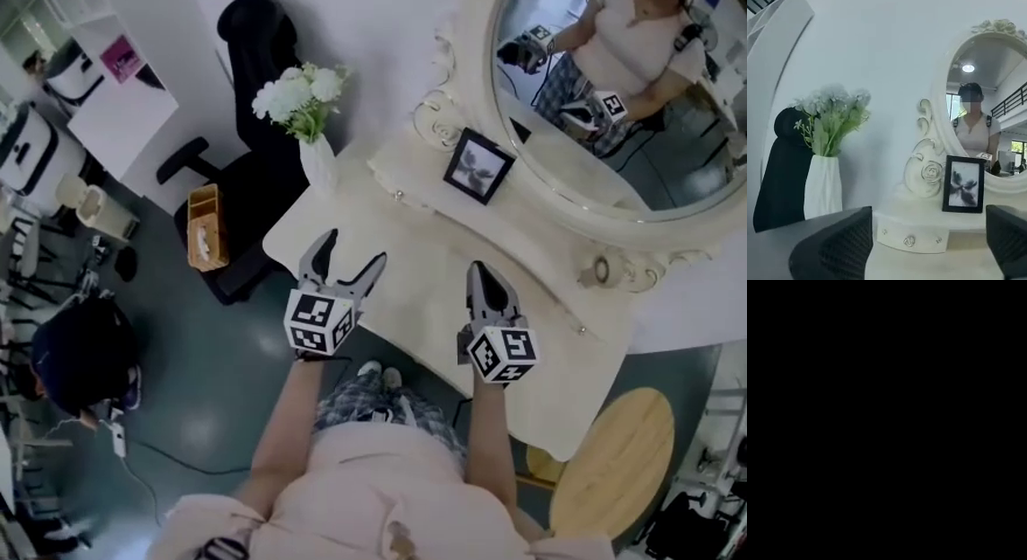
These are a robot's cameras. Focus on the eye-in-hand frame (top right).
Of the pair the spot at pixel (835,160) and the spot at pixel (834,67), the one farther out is the spot at pixel (834,67).
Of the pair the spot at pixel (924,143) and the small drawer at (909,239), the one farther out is the spot at pixel (924,143).
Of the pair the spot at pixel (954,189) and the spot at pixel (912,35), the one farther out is the spot at pixel (912,35).
